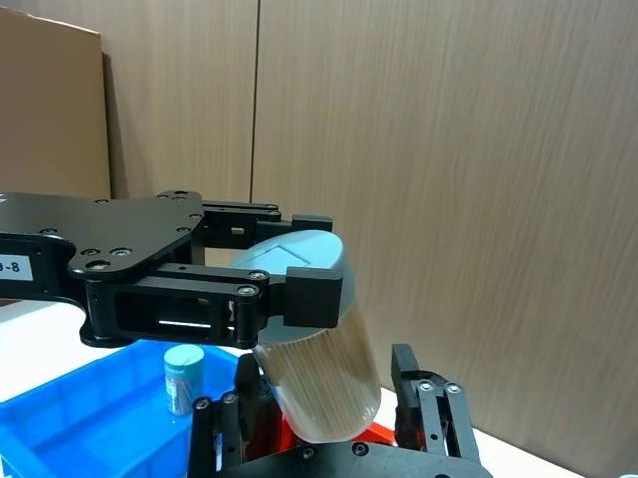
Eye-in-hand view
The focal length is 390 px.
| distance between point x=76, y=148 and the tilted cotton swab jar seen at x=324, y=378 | 33.1 in. |
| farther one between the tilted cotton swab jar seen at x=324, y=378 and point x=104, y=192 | Point x=104, y=192. |
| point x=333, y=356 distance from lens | 5.5 in. |
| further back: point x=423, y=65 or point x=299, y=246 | Point x=423, y=65. |
